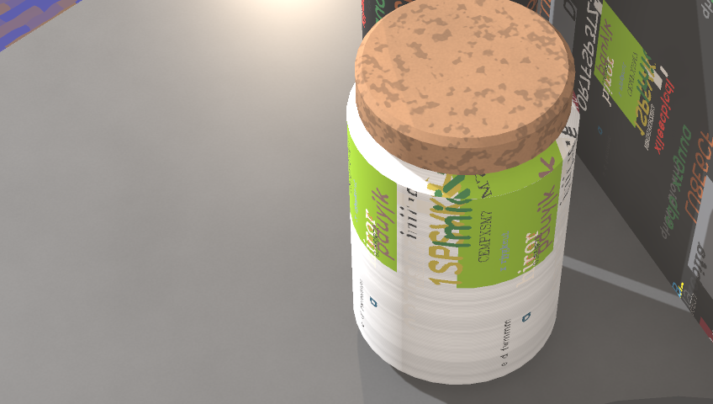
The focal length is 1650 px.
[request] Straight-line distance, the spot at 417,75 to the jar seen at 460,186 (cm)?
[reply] 3.4 cm
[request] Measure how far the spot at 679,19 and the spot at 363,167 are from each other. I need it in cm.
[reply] 10.6 cm
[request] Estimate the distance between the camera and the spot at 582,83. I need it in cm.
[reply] 57.8 cm
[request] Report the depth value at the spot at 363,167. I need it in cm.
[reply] 47.8 cm
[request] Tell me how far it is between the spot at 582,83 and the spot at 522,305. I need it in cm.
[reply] 10.4 cm
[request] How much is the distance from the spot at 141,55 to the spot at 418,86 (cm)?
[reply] 20.6 cm
